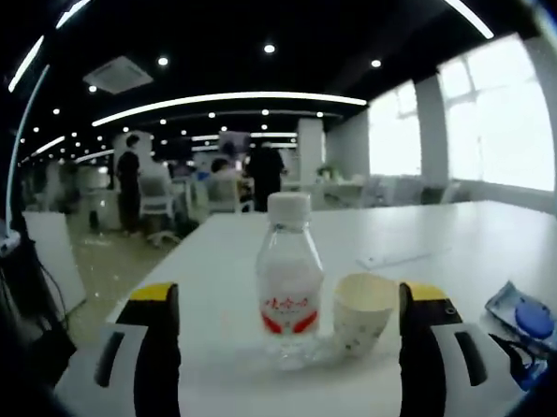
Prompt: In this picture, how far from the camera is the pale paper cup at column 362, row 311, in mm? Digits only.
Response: 141

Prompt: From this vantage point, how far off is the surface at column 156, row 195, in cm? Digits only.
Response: 218.8

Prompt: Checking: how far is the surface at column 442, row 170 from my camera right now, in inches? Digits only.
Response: 83.3

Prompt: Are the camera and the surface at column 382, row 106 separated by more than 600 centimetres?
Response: Nope.

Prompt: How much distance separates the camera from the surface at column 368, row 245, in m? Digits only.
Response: 0.491

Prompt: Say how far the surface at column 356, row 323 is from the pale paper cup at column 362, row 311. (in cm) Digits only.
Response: 1.6

